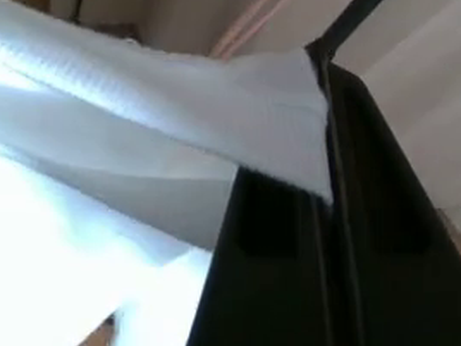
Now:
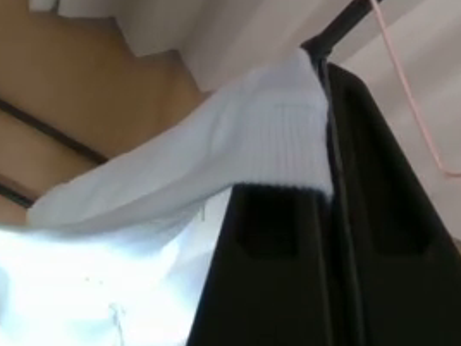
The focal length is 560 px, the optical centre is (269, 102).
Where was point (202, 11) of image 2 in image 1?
[219, 18]
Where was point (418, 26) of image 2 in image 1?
[439, 33]
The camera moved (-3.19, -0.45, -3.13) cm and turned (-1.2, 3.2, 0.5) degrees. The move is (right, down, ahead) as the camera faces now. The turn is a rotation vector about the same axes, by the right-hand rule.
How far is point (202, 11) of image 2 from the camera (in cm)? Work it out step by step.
Match in image 1: (219, 18)
Lens distortion: small
Corrected for the turn = (219, 18) rotated by (1.2, -3.2, -0.5) degrees = (186, 6)
Shift in x = 186 - 202 = -16 px
Pixels from centre = 186 - 269 = -83 px
Depth = (focal length * move right - pixels from centre * move ahead) / shift = (560 * (-3.19) - (-83) * (-3.13)) / (-16) = (-1786.4 - 259.79) / (-16) = -2046.19 / (-16) = 127.9 cm
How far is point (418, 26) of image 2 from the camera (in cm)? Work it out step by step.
Match in image 1: (439, 33)
Lens distortion: small
Corrected for the turn = (439, 33) rotated by (1.2, -3.2, -0.5) degrees = (405, 21)
Shift in x = 405 - 418 = -13 px
Pixels from centre = 405 - 269 = 136 px
Depth = (focal length * move right - pixels from centre * move ahead) / shift = (560 * (-3.19) - 136 * (-3.13)) / (-13) = (-1786.4 - (-425.68)) / (-13) = -1360.72 / (-13) = 104.7 cm
